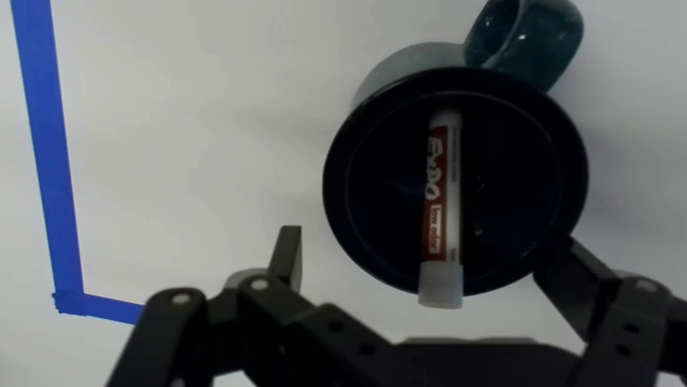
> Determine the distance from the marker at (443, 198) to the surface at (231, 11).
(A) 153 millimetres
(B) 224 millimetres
A
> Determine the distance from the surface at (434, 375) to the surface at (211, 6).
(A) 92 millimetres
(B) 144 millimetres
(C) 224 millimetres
C
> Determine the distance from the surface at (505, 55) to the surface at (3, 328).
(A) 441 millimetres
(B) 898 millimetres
A
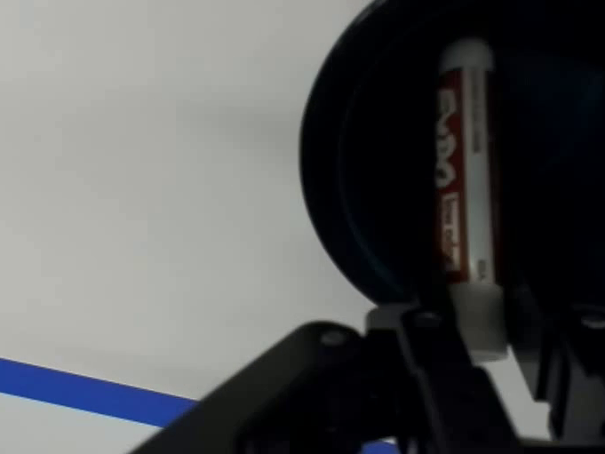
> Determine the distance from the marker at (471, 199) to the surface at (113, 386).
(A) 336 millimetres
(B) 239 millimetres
B
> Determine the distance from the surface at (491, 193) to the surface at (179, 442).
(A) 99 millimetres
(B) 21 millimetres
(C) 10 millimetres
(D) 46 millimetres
A
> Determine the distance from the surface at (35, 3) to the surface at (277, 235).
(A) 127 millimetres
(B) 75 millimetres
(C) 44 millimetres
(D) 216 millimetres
A
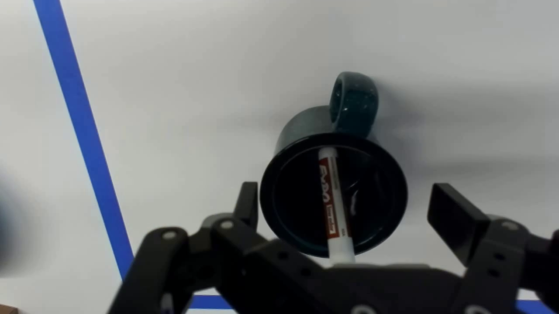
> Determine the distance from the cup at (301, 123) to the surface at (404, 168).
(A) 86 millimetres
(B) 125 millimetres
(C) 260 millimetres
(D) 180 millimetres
B
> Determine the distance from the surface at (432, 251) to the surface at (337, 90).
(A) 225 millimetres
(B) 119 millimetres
A
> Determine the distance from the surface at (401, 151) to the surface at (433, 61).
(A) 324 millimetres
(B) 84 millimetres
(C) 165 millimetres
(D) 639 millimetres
B
